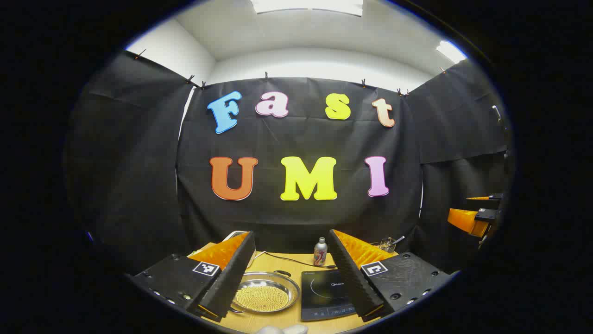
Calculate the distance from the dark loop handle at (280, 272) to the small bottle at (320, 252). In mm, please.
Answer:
About 202 mm, straight-line.
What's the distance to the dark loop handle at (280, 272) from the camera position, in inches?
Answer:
19.5 in or so.
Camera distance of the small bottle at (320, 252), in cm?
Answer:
Approximately 53.8 cm.
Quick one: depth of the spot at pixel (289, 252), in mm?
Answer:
Its depth is about 791 mm.
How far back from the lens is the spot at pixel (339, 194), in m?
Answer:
I'd say 0.855 m.
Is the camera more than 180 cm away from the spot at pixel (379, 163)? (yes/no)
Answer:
No.
